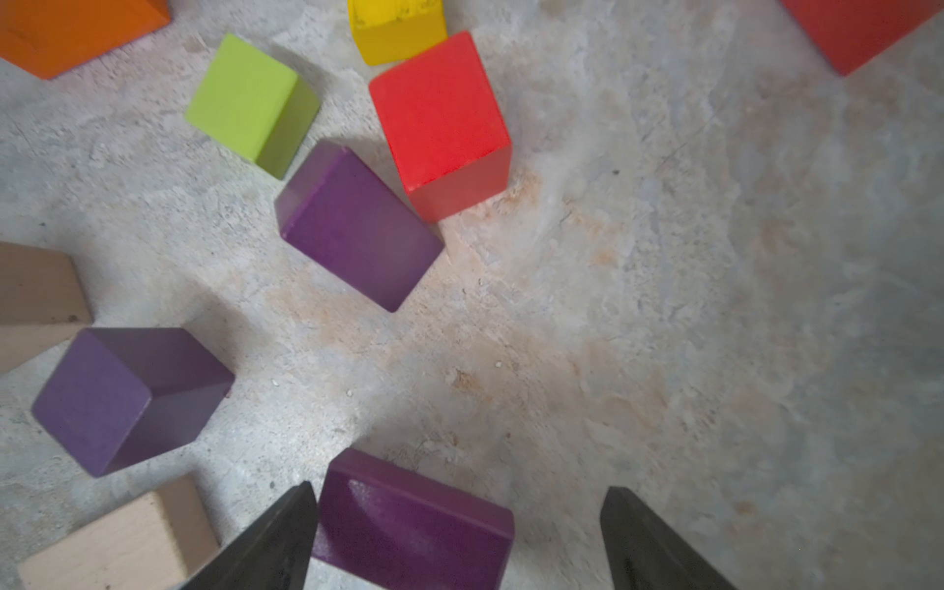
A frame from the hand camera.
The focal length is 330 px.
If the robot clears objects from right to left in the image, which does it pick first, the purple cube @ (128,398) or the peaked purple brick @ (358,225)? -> the peaked purple brick
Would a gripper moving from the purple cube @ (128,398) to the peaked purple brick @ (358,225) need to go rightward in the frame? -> yes
